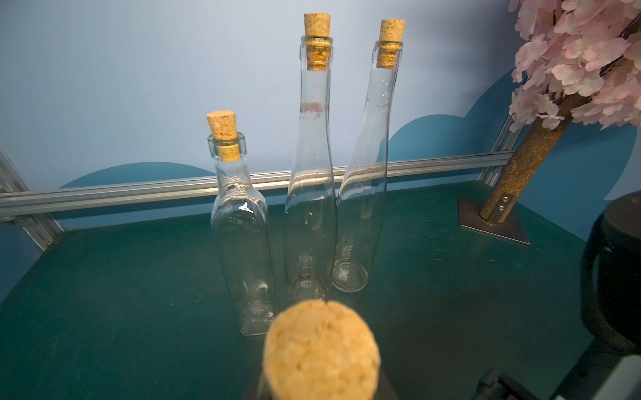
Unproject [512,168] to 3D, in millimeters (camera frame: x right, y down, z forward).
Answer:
(425, -100, 484)

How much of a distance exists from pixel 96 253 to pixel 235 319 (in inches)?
12.13

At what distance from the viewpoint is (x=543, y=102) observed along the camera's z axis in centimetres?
39.5

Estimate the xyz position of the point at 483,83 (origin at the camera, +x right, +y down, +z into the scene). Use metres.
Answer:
(0.438, -0.327, 0.584)

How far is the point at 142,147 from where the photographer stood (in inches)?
17.44

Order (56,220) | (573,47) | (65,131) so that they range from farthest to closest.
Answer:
(56,220)
(65,131)
(573,47)

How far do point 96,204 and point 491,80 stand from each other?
3.083 feet

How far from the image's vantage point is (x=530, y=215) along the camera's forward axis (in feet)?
1.940

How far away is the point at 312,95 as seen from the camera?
204mm

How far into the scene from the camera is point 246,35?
39.6 centimetres

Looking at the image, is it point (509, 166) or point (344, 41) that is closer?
point (344, 41)

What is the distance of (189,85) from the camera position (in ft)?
1.349

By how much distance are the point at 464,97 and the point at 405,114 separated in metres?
0.174

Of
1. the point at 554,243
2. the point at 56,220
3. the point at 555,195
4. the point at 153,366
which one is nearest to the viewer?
the point at 153,366

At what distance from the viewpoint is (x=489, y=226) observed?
1.758 ft

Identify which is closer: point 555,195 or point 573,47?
point 573,47

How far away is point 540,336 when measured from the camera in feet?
1.113

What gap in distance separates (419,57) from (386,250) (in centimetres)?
41.1

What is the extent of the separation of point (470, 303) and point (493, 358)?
82 mm

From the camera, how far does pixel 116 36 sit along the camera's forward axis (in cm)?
35.1

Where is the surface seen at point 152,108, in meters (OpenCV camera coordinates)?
(-0.302, -0.189, 0.414)

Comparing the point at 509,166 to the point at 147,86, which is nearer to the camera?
the point at 147,86

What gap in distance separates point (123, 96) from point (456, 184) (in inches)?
33.03
